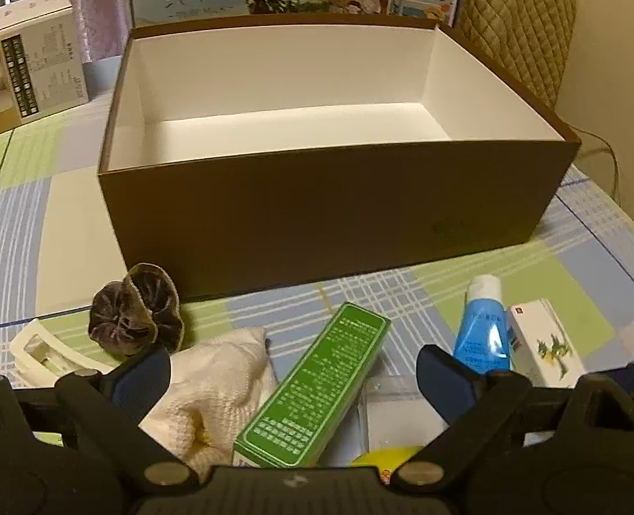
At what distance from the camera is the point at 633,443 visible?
58 mm

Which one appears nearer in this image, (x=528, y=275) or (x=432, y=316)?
(x=432, y=316)

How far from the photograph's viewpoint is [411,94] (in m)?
0.501

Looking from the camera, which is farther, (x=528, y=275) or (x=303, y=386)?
(x=528, y=275)

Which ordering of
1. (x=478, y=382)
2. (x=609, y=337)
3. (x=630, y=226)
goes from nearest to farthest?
(x=478, y=382)
(x=609, y=337)
(x=630, y=226)

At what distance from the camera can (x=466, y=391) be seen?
0.102 m

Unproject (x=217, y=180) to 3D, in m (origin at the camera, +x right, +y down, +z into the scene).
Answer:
(-0.053, -0.041, 0.226)

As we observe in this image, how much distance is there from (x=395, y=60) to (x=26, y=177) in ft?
1.394

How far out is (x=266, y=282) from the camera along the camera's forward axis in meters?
0.305

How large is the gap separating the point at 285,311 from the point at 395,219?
0.325 ft

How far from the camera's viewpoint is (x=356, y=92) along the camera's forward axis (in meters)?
0.479

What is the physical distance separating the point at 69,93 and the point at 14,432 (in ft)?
1.662

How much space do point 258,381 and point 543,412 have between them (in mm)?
169

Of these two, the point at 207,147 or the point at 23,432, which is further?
the point at 207,147

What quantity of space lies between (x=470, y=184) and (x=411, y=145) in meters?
0.067

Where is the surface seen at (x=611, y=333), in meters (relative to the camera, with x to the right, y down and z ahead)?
(0.258, 0.068, 0.312)

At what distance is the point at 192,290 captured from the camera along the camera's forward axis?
29.1cm

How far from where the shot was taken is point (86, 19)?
1.107 meters

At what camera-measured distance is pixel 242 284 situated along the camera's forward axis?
30.0 cm

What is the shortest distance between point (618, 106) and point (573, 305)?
745 mm

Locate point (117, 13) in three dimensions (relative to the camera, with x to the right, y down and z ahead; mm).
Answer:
(-645, -799, 1143)

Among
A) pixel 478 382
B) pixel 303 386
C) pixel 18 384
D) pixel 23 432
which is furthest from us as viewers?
pixel 18 384

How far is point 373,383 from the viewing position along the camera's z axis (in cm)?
27.1
